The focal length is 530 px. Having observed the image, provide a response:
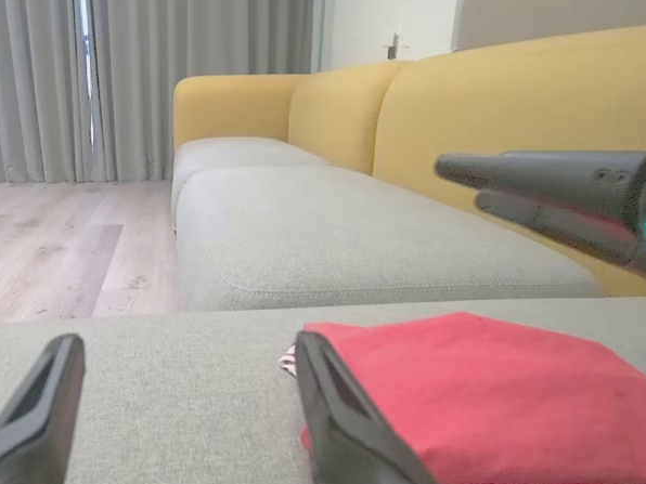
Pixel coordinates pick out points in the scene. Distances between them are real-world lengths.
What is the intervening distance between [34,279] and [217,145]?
104.2cm

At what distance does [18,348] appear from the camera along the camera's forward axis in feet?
1.238

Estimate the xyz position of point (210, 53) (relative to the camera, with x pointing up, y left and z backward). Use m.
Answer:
(1.229, 0.730, -3.522)

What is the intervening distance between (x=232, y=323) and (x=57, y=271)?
143.9 cm

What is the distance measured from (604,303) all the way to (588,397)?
0.316 meters

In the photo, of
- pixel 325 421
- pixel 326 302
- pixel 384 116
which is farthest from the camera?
pixel 384 116

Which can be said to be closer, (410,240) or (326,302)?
(326,302)

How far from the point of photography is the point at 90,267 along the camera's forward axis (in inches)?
66.89

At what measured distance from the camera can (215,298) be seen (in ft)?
2.302

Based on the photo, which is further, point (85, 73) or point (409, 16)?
point (85, 73)

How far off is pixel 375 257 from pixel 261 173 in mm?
723

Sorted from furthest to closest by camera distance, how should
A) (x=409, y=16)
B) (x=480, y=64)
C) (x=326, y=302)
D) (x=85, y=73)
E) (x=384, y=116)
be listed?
1. (x=85, y=73)
2. (x=409, y=16)
3. (x=384, y=116)
4. (x=480, y=64)
5. (x=326, y=302)

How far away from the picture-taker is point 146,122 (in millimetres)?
3501

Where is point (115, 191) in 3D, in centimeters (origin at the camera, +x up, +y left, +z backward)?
(33.4, 126.9, -315.1)

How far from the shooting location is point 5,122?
3239 mm

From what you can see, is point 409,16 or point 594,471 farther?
point 409,16

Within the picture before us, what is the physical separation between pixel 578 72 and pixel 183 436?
929 millimetres

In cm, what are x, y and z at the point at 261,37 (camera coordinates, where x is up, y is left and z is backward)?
(132.2, 40.7, -359.0)

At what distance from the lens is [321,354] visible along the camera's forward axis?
9.9cm

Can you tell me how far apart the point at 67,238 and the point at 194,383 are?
194.5 centimetres

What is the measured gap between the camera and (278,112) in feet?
9.270

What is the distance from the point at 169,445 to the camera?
0.273 meters

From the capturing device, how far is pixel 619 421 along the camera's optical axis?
0.291 m
